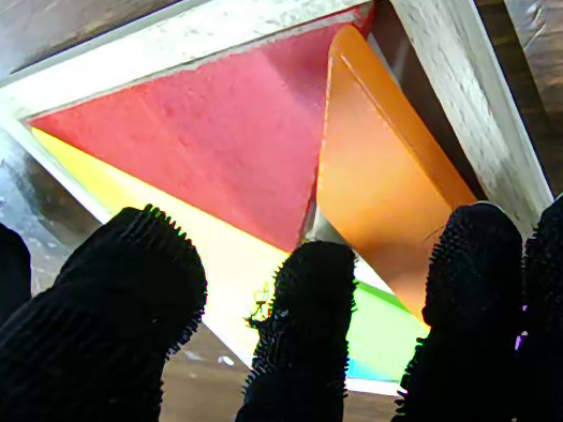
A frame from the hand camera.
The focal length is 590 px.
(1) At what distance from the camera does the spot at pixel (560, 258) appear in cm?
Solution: 8.1 centimeters
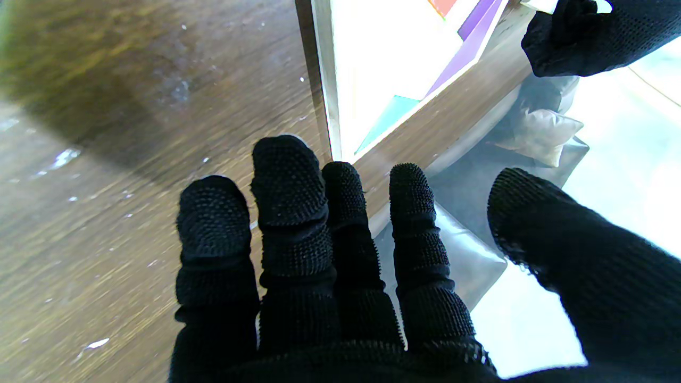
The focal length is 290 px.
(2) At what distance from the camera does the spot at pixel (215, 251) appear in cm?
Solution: 7.2 centimeters
